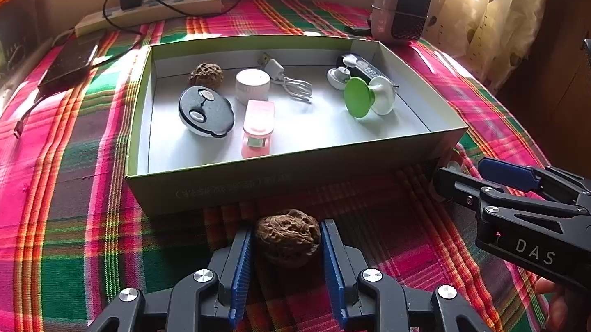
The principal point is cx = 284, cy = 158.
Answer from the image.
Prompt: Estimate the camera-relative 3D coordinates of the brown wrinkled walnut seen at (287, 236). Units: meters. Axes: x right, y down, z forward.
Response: (0.000, 0.031, 0.102)

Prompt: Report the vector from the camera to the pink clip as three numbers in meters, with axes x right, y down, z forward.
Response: (-0.016, -0.030, 0.152)

